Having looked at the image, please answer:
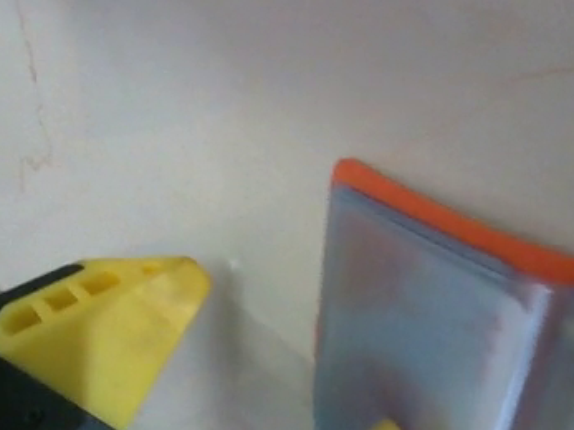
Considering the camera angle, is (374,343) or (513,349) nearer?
(513,349)

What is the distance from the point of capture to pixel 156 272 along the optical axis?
0.204 metres

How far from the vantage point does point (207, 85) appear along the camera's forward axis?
0.207 metres

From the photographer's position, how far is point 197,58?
0.679 ft

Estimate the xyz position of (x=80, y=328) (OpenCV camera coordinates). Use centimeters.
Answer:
(-6.0, 3.3, 19.3)

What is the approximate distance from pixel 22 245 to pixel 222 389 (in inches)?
8.97

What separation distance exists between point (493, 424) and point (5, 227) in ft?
1.268

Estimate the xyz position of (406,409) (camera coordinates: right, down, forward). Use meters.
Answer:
(0.030, 0.048, 0.156)

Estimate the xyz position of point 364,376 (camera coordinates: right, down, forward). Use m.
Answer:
(0.020, 0.042, 0.167)

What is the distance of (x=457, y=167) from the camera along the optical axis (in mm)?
138

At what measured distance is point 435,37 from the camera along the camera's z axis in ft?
0.440

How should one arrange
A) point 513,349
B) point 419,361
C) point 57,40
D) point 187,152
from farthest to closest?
point 57,40
point 187,152
point 419,361
point 513,349

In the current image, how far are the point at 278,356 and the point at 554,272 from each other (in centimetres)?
11.6

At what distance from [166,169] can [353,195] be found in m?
0.104

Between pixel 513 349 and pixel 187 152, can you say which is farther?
pixel 187 152

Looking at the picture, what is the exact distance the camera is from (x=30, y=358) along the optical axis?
7.39 inches

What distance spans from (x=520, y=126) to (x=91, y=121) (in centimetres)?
20.6

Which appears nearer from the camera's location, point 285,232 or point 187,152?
point 285,232

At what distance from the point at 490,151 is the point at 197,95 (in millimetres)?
110

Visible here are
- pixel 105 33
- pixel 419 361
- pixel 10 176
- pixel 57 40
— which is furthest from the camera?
pixel 10 176

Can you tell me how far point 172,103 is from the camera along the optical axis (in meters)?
0.227

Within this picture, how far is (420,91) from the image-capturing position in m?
0.141

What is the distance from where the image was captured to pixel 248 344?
23.0 cm
